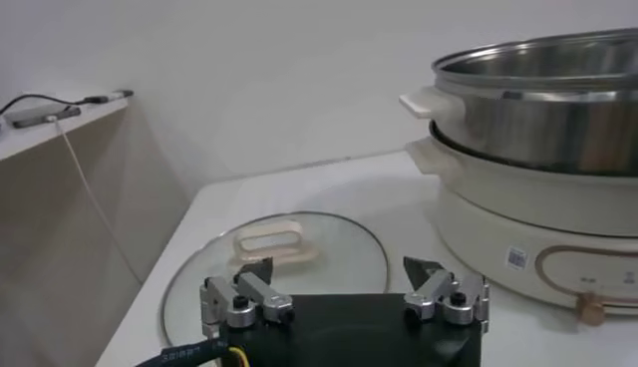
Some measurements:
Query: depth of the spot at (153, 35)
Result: 607 millimeters
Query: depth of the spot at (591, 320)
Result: 277 millimeters
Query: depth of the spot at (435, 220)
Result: 474 millimeters
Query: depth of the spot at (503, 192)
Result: 295 millimeters
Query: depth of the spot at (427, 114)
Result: 308 millimeters
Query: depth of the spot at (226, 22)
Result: 605 millimeters
